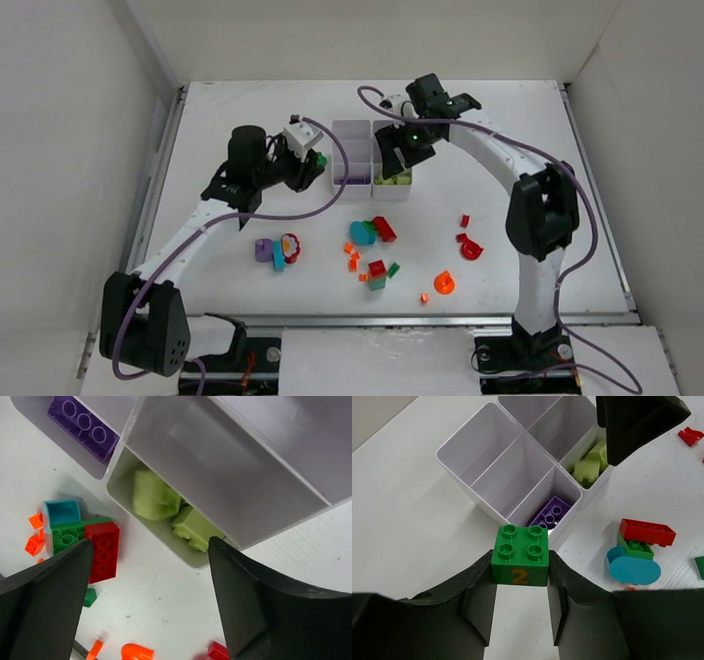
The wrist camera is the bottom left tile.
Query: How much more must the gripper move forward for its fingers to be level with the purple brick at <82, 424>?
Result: approximately 10.0 cm
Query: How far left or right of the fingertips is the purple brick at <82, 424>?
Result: 5.6 cm to the left
